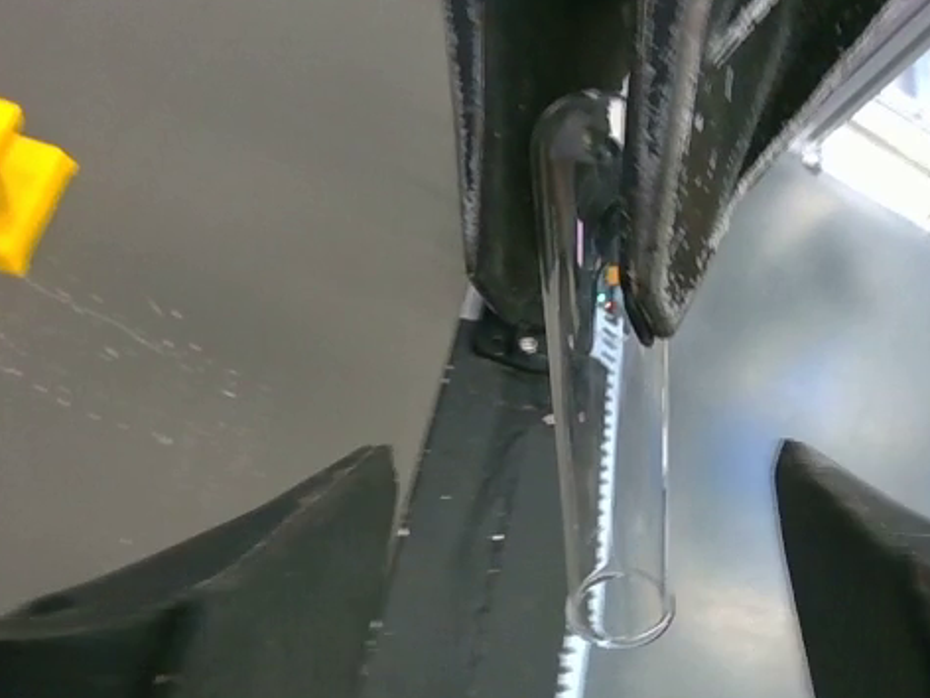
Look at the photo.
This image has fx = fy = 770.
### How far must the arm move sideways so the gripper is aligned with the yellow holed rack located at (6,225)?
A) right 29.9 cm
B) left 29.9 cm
B

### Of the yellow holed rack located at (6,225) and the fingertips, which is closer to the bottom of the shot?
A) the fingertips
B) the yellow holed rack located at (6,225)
A

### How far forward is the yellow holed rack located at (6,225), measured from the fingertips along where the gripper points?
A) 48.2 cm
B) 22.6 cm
B

